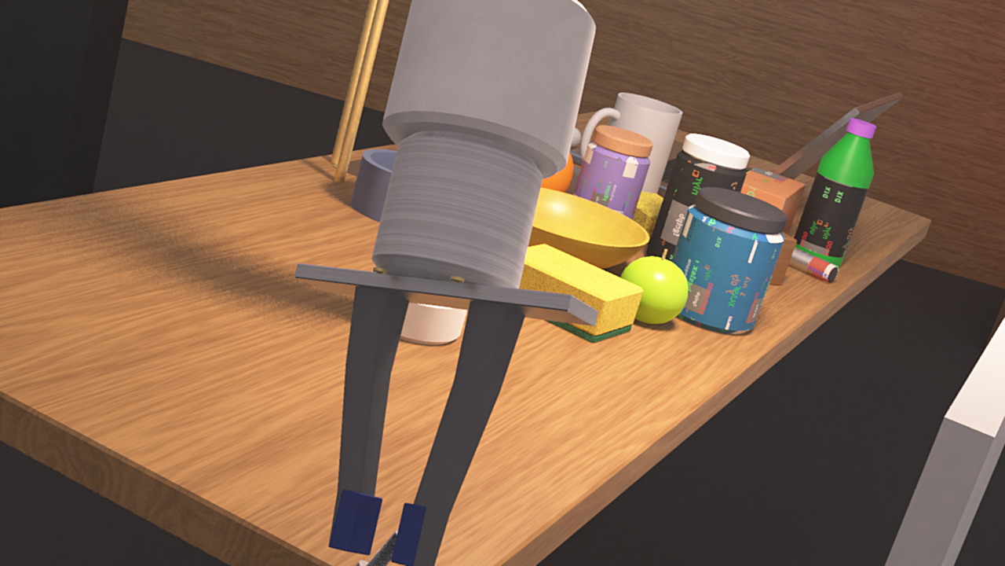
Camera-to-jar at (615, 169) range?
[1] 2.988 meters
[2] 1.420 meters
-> 2
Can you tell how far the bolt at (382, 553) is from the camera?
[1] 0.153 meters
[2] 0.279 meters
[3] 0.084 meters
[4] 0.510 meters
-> 4
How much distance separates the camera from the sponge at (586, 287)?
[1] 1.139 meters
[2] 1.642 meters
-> 1
